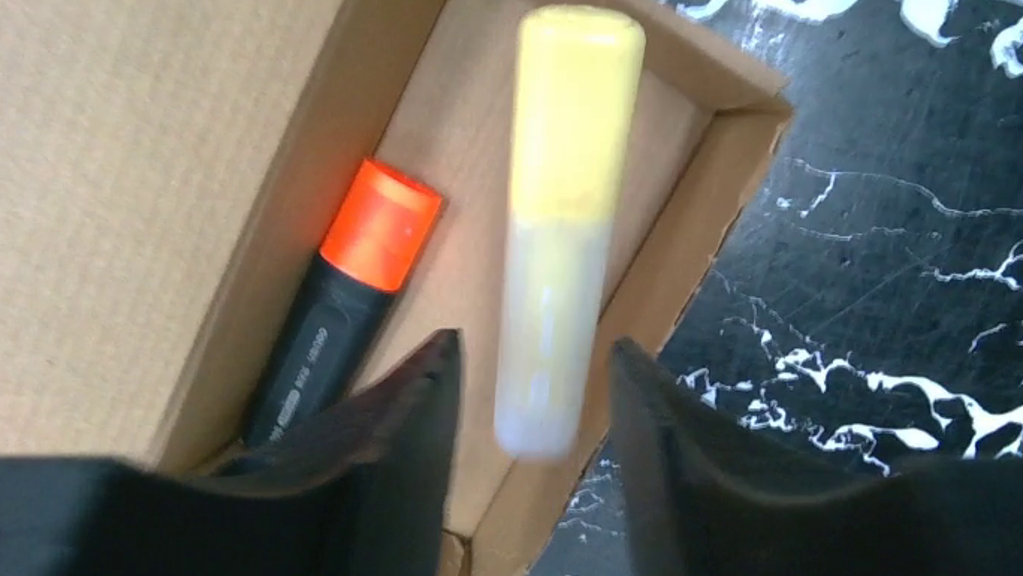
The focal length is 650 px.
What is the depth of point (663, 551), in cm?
8.5
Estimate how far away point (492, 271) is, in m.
0.210
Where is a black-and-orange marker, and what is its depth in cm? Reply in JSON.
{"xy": [356, 292], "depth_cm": 19.6}
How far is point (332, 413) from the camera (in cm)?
9.6
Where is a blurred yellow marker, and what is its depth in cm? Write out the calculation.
Pixel: (564, 204)
Opposite edges: (508, 227), (611, 237)
Size in pixels = sqrt((611 - 508)^2 + (237 - 227)^2) = 103 px
Real size ≈ 2.1 cm
Depth = focal length * real size / size in pixels = 650 * 2.1 / 103 = 13.3 cm
